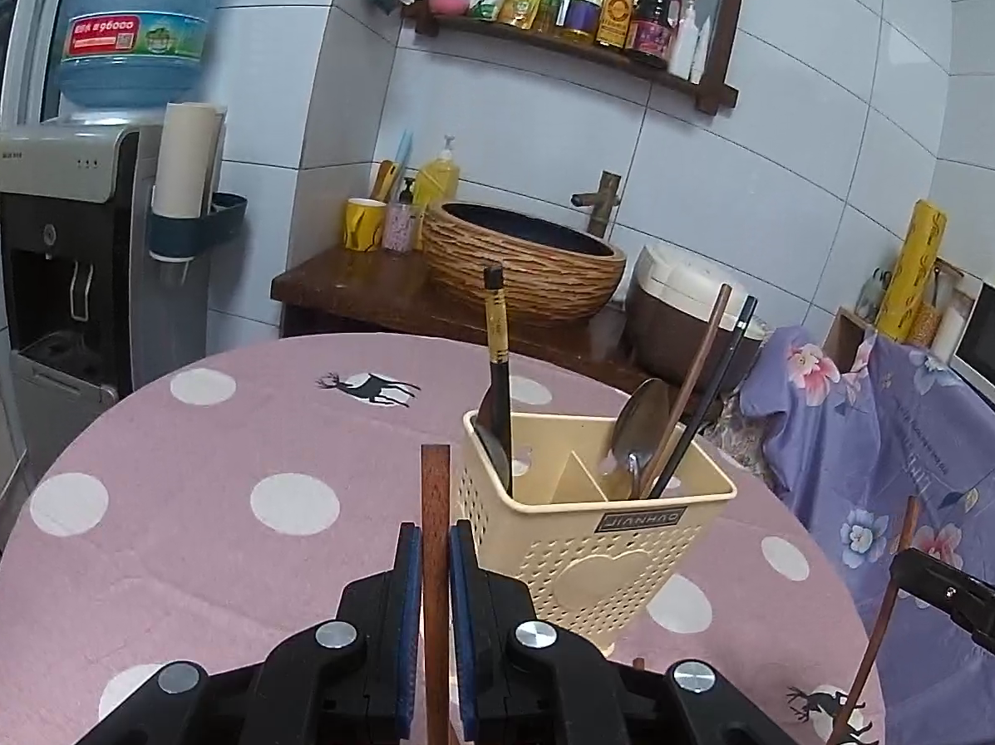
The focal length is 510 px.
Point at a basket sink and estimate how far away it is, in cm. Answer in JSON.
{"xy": [519, 266], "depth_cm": 76.1}
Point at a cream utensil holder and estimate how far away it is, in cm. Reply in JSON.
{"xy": [593, 523], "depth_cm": 21.2}
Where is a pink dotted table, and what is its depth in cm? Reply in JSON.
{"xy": [203, 448], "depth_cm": 40.9}
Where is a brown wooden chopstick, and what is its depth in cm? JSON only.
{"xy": [435, 498], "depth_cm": 11.6}
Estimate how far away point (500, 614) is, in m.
0.09
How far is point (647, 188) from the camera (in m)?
1.03
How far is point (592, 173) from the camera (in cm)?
104.6
